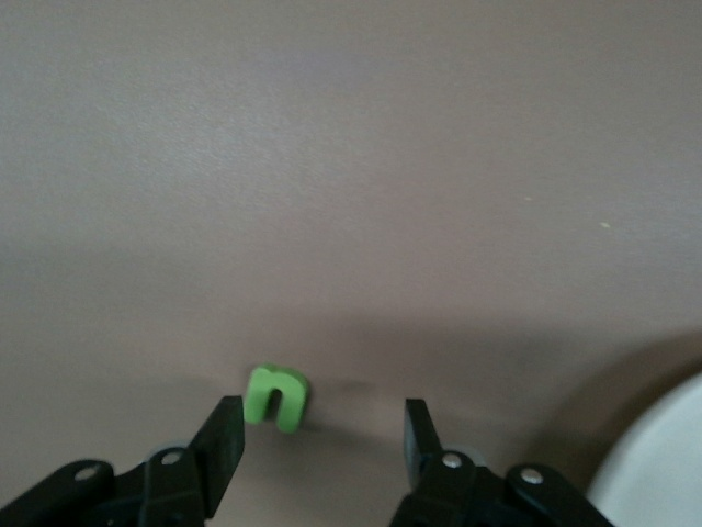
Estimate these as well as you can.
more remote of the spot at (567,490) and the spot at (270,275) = spot at (270,275)
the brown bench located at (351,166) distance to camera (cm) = 17.7
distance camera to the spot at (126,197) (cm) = 18.0
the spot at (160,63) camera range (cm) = 17.7
